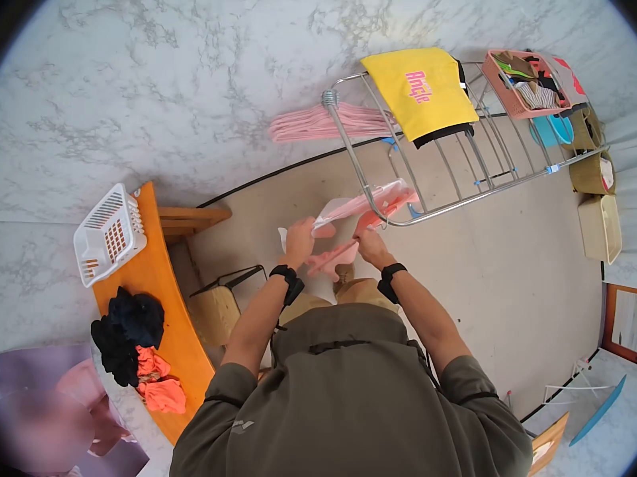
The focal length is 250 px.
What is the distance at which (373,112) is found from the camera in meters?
0.708

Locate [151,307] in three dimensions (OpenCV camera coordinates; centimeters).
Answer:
(-62.5, 24.9, 72.9)

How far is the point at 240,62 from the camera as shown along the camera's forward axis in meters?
0.489

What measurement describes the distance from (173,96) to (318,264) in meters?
0.660

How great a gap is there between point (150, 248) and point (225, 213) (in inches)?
27.43

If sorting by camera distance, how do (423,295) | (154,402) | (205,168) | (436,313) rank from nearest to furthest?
(436,313)
(423,295)
(154,402)
(205,168)

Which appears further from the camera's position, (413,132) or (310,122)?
(310,122)

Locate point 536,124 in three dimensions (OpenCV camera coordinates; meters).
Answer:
(0.759, -0.415, 0.524)

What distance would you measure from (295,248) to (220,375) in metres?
0.339

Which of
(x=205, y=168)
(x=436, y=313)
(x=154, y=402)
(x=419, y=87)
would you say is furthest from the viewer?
(x=205, y=168)

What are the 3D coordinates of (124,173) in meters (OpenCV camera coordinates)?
(-0.740, -0.252, 0.688)

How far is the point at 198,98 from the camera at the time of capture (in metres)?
0.555

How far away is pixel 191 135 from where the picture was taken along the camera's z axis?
27.78 inches

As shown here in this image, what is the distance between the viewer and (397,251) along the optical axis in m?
1.349

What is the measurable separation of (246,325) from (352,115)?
647mm

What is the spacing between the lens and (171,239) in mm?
1302

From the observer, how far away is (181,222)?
50.48 inches

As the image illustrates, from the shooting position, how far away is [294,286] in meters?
0.550

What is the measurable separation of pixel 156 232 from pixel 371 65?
0.853 metres

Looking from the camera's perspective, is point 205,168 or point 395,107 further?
point 205,168

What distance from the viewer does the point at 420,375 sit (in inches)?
9.39

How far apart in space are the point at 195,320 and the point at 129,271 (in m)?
0.417
